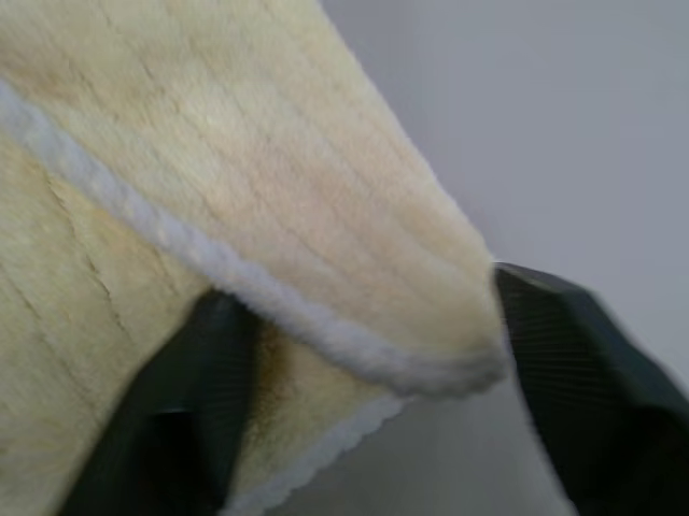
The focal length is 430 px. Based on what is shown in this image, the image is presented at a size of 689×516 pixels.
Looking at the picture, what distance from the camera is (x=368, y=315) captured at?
0.093 m

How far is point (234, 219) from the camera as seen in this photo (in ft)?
0.289

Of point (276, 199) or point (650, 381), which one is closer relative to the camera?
point (650, 381)

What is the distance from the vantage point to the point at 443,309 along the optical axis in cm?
10.8

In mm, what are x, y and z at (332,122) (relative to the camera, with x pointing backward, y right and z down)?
(-107, -2, -34)

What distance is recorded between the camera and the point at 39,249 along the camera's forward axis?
0.079 metres

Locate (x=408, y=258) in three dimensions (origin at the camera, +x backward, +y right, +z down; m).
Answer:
(-0.112, 0.018, 0.000)

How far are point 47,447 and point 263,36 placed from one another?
0.100 metres

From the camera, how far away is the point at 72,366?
0.077 m

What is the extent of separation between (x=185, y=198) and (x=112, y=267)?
0.75 inches

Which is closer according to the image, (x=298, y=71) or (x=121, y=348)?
(x=121, y=348)

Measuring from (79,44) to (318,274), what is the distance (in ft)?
0.224

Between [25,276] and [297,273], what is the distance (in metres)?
0.051

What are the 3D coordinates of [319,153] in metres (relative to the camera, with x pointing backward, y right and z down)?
(-0.103, -0.005, -0.025)

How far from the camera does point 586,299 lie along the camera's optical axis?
0.075 meters

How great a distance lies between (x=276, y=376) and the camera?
8.6 cm

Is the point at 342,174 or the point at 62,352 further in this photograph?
the point at 342,174

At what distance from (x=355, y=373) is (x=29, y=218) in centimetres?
7.0

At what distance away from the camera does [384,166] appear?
0.117 m

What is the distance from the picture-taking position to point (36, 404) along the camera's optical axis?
0.075 metres

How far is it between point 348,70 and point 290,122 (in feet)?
0.088
